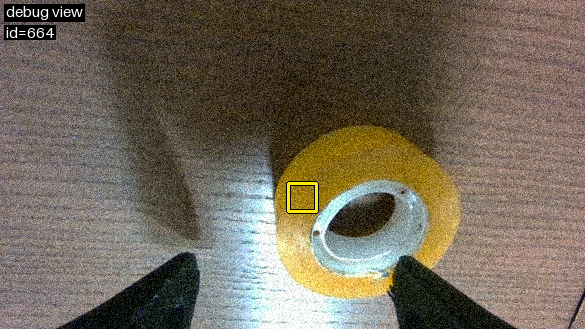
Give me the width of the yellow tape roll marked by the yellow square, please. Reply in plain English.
I'd put it at 0.053 m.

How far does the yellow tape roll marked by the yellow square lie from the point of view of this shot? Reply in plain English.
About 0.083 m from the camera.

